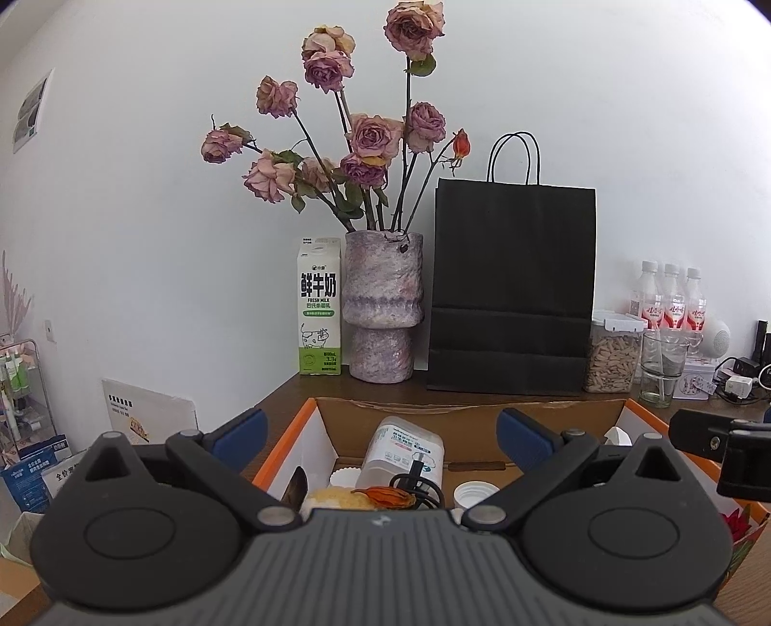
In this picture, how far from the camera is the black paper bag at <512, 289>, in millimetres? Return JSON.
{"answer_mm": 522}
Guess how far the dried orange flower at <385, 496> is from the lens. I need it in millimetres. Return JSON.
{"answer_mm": 210}
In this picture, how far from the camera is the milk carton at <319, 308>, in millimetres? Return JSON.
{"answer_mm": 599}
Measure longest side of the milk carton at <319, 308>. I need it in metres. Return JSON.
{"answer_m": 0.236}
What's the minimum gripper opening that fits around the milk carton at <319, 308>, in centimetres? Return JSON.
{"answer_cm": 7.3}
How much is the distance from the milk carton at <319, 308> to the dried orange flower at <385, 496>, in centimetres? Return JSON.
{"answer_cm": 42.5}
